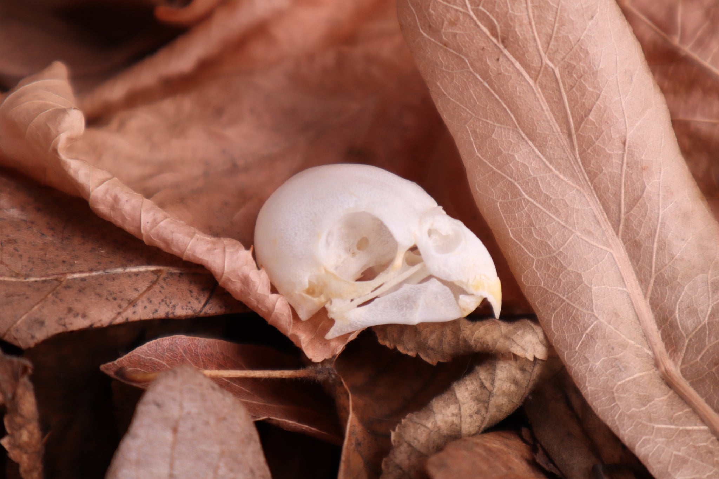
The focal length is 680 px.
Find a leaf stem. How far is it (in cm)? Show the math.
Position in the image: (259, 373)
Edge pixels: (200, 371), (316, 373)
Apparent size = sqrt((316 - 200)**2 + (373 - 371)**2) = 116 px
Actual size ~ 1.4 cm
Depth = focal length * actual size / apparent size = 680 * 1.4 / 116 = 8.2 cm
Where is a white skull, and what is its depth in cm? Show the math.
Position in the image: (371, 251)
Edge pixels: (259, 218), (500, 287)
Apparent size = sqrt((500 - 259)**2 + (287 - 218)**2) = 251 px
Actual size ~ 3.1 cm
Depth = focal length * actual size / apparent size = 680 * 3.1 / 251 = 8.4 cm
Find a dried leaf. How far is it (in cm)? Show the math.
Position in the image: (251, 393)
Edge pixels: (135, 348), (334, 413)
Apparent size = sqrt((334 - 135)**2 + (413 - 348)**2) = 209 px
Actual size ~ 2.6 cm
Depth = focal length * actual size / apparent size = 680 * 2.6 / 209 = 8.5 cm
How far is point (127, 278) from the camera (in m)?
0.09
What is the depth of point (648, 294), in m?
0.08
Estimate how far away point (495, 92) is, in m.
0.09
